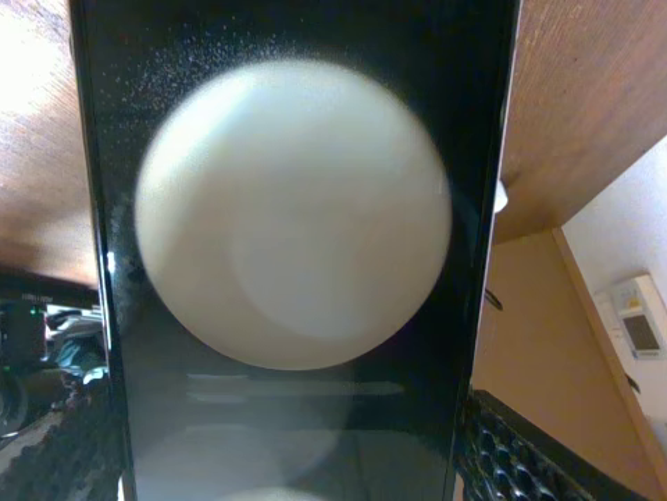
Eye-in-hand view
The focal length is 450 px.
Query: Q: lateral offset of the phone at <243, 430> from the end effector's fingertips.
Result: Roughly 0.010 m left for the phone at <243, 430>.
